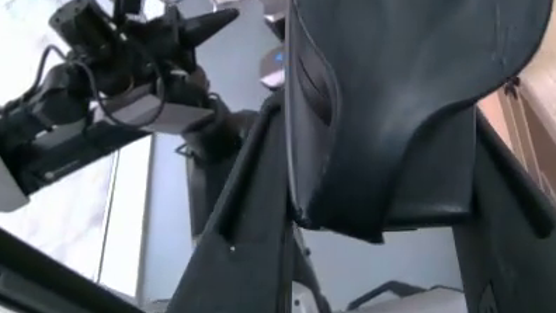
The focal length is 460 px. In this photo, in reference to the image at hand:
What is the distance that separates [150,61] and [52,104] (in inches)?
5.34

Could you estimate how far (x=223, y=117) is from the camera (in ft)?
2.30

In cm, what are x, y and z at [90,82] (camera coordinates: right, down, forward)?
(-23.2, -9.4, 58.7)

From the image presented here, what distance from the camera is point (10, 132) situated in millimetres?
621

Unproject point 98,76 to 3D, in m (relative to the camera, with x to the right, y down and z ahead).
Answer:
(-0.223, -0.102, 0.589)

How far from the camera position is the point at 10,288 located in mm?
349

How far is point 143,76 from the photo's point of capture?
1.976 ft

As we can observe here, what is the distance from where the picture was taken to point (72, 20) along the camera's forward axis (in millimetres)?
544

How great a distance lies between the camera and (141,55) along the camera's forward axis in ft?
1.95

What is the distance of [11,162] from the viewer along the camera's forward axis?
0.66 meters

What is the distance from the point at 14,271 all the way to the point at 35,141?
1.189ft

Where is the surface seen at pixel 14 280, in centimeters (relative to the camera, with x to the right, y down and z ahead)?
(-18.4, 8.6, 34.5)

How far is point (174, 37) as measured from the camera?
59.8 centimetres

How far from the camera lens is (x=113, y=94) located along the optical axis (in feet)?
1.98
